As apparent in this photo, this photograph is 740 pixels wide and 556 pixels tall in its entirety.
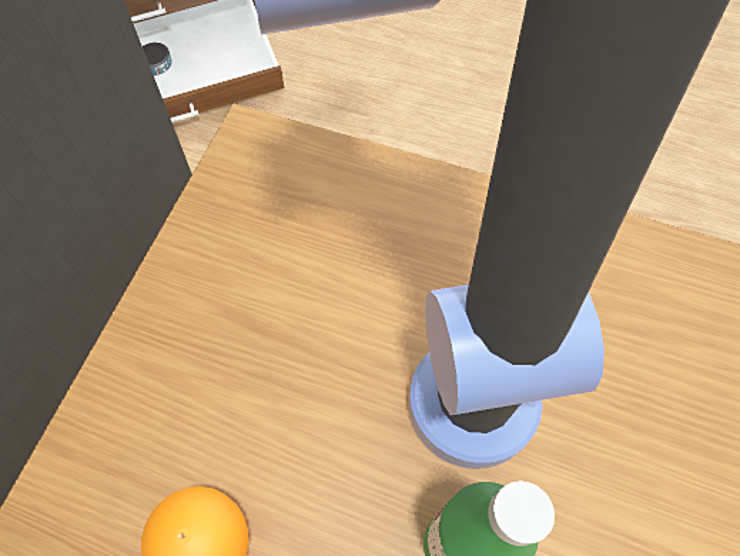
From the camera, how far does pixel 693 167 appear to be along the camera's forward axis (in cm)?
149.8

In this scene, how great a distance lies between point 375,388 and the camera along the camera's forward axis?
59.6 centimetres

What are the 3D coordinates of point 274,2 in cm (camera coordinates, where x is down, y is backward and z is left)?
(-13.1, -30.5, 4.6)

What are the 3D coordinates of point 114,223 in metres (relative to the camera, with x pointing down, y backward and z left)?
(-0.069, -0.789, 0.322)

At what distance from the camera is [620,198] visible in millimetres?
287

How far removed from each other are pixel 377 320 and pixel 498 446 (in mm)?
166

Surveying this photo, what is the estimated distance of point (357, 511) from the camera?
546 millimetres

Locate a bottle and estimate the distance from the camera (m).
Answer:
(488,532), 0.354 m

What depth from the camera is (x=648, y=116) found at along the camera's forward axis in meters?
0.245

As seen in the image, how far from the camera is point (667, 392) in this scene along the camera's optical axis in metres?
0.600

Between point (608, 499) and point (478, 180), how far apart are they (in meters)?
0.338

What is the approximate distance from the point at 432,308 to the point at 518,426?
0.169 meters

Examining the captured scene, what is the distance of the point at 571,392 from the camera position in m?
0.427

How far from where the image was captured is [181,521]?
18.40 inches
